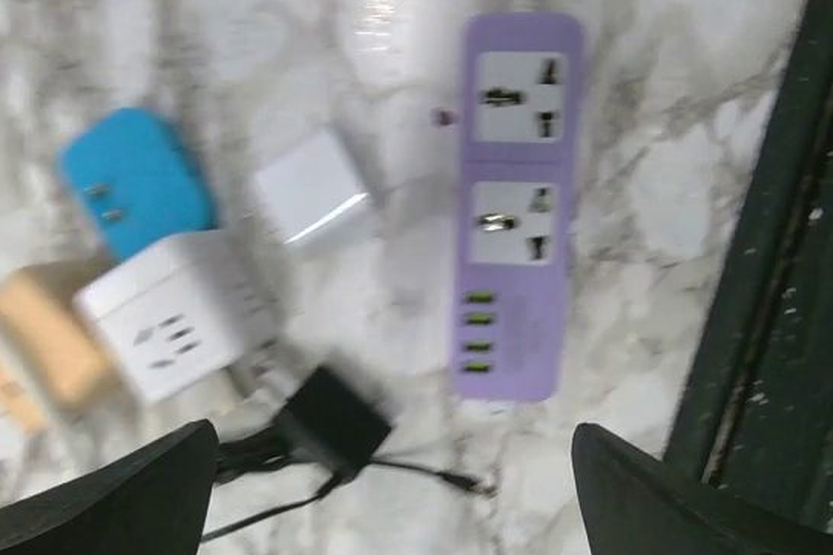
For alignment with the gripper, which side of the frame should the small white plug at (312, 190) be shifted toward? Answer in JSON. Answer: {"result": "right"}
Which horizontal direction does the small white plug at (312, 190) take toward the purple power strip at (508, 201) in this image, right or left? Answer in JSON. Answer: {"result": "right"}
